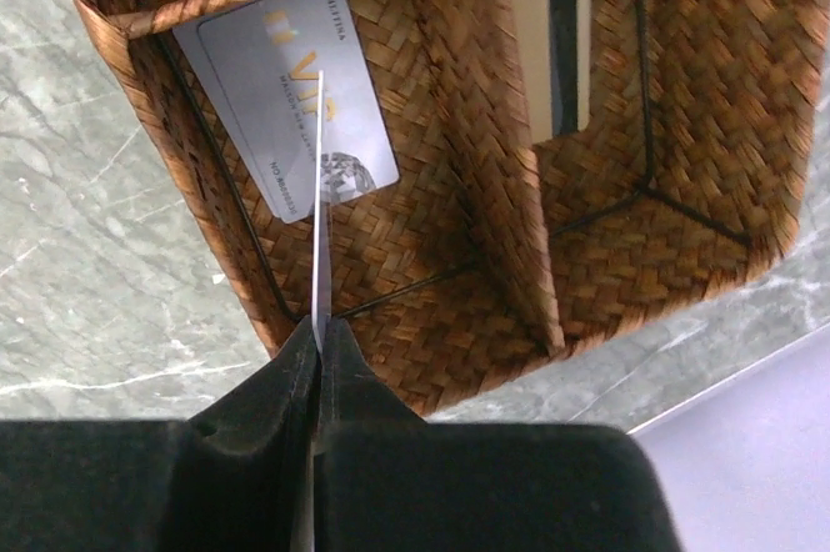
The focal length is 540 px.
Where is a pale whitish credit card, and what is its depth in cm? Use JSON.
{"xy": [259, 49], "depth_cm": 20.0}
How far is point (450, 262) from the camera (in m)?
0.263
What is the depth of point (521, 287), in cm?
20.4
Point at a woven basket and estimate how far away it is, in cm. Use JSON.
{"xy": [528, 249], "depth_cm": 18.4}
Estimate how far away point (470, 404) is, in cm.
31.9
